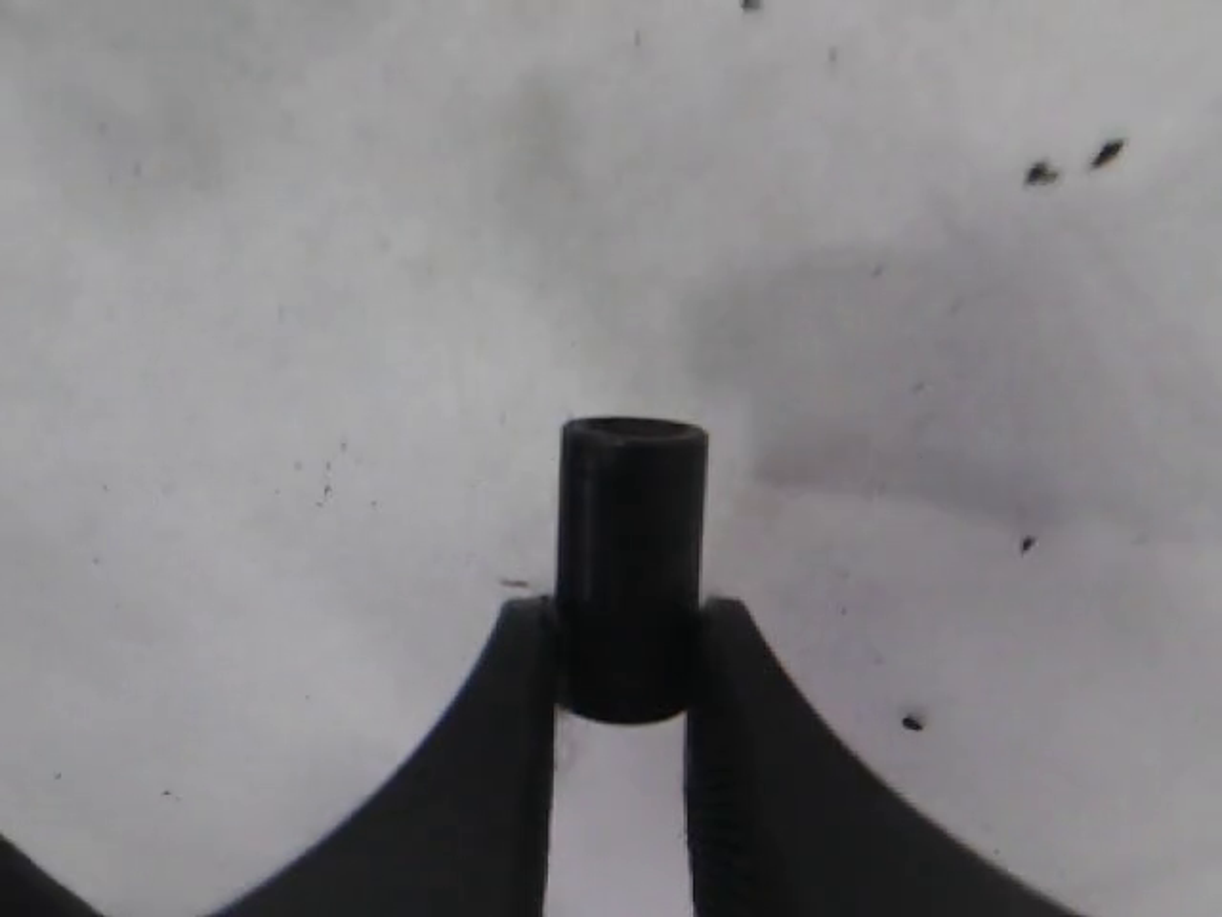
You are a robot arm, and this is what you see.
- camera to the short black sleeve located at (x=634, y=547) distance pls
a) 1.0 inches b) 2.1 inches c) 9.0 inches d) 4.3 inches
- d) 4.3 inches
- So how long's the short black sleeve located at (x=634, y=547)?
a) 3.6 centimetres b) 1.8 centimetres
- a) 3.6 centimetres
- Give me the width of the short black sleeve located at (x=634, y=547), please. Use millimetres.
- 17 millimetres
